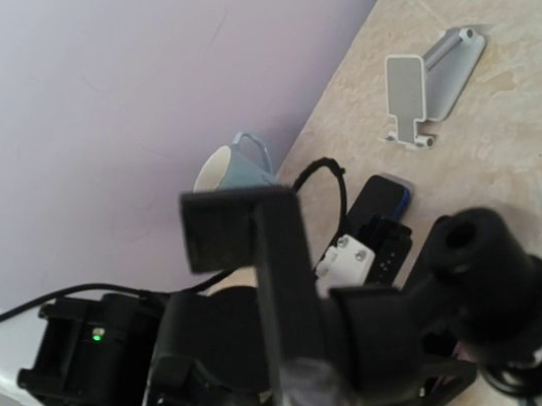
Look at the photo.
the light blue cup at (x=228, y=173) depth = 0.622 m
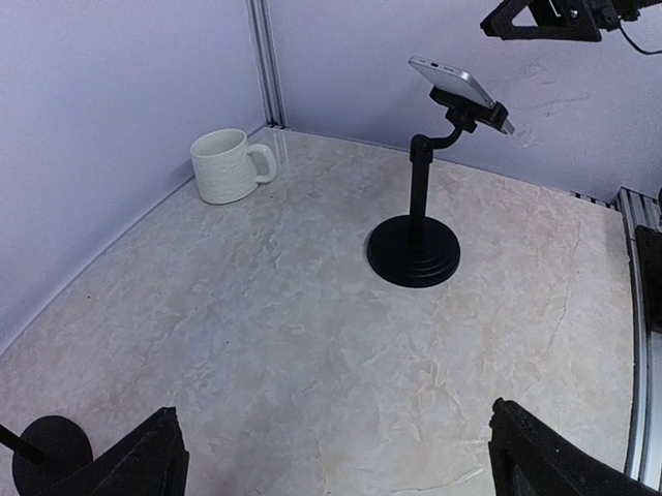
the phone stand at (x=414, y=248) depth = 0.418 m
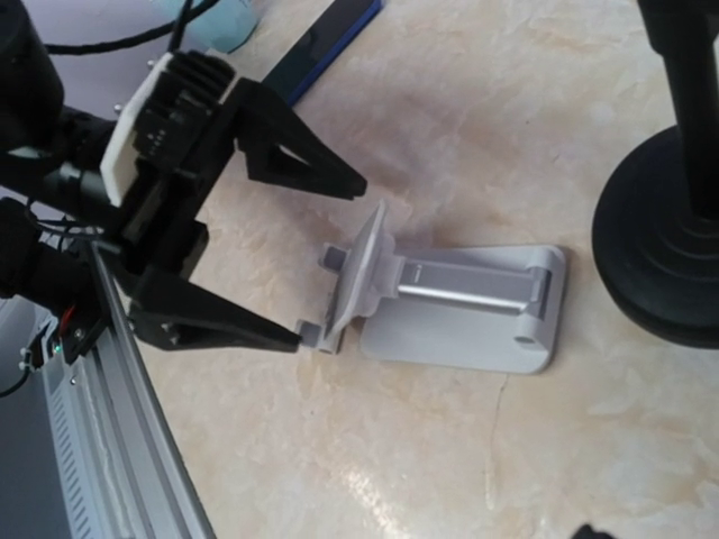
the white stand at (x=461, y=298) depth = 0.258 m
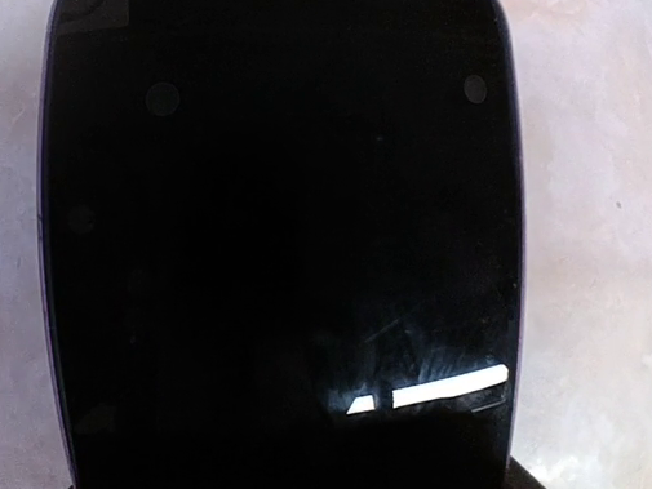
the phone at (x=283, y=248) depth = 0.063 m
